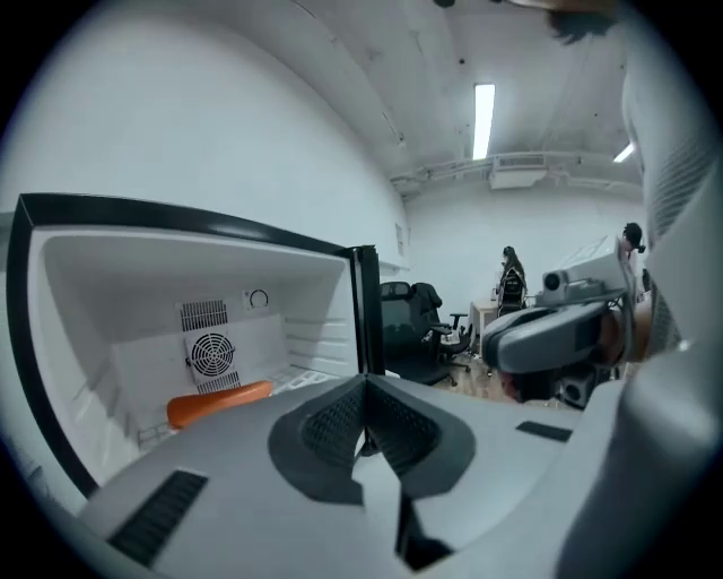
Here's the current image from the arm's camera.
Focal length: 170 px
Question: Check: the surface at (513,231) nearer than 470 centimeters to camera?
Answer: yes

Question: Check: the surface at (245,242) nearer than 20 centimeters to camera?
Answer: yes

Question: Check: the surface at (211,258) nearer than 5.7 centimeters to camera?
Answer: no

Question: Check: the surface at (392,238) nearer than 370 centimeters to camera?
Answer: yes

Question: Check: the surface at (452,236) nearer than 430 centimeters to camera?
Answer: yes

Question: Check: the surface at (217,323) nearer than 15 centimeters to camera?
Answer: no

